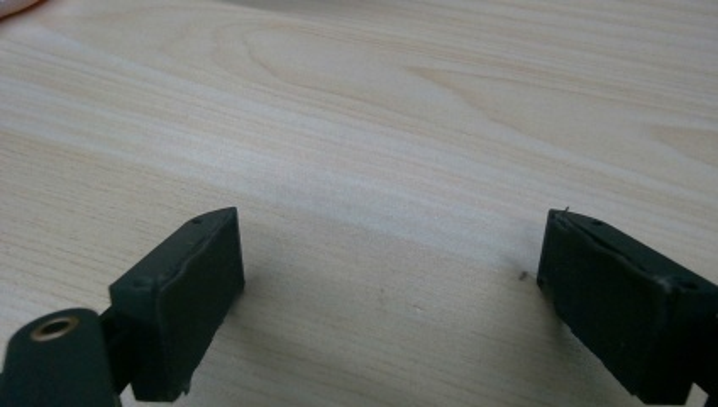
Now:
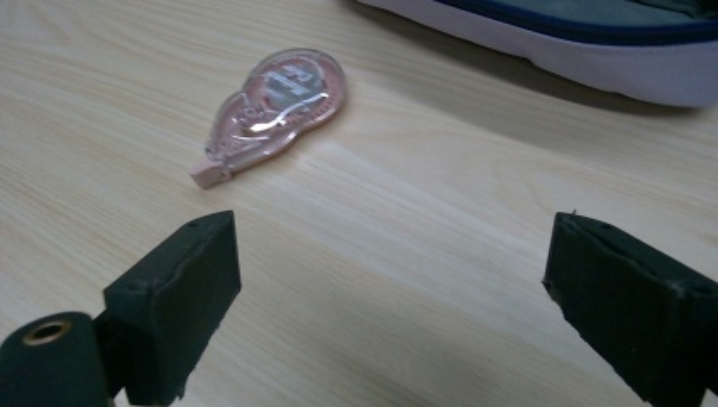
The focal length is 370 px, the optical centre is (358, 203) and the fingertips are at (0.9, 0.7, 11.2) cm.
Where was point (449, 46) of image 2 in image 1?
out of view
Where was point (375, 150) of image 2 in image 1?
[87, 29]
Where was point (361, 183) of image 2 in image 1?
[62, 62]
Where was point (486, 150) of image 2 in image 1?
[211, 18]
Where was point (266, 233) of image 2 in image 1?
out of view
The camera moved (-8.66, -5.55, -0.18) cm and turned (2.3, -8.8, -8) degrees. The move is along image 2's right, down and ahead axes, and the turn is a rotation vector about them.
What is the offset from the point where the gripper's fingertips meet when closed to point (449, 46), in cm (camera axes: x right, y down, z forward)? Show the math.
Same point in image 1: out of view, so can't triangulate
Depth ~ 21.0 cm
Right of the camera = (x - centre x) * depth / focal length = (449 - 358) * 21.0 / 370 = 5.2 cm
Down from the camera = (y - centre y) * depth / focal length = (46 - 203) * 21.0 / 370 = -8.9 cm
Offset = (right, down, depth) - fingertips = (5.2, -8.9, 21.0) - (0.9, 0.7, 11.2) = (4.3, -9.6, 9.8) cm
Is that point where the fingertips would close? no
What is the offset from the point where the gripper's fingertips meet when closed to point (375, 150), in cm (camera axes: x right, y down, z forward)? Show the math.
Same point in image 1: (87, 29)
Lens distortion: small
Corrected for the turn = (87, 29) rotated by (-2.3, 8.8, 8) degrees = (192, 32)
Shift in x = 192 - 375 = -183 px
Pixels from centre = 192 - 358 = -166 px
Depth = (focal length * move right - pixels from centre * move ahead) / shift = (370 * (-8.66) - (-166) * (-0.18)) / (-183) = (-3204.2 - 29.88) / (-183) = -3234.08 / (-183) = 17.7 cm
Right of the camera = (x - centre x) * depth / focal length = (375 - 358) * 17.7 / 370 = 0.8 cm
Down from the camera = (y - centre y) * depth / focal length = (150 - 203) * 17.7 / 370 = -2.5 cm
Offset = (right, down, depth) - fingertips = (0.8, -2.5, 17.7) - (0.9, 0.7, 11.2) = (-0.1, -3.2, 6.5) cm
Is that point where the fingertips would close? no
